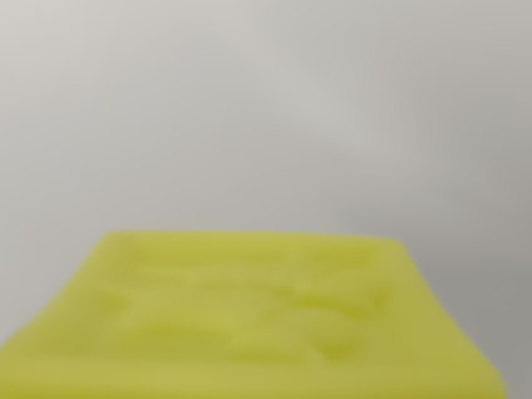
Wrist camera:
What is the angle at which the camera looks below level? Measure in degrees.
77
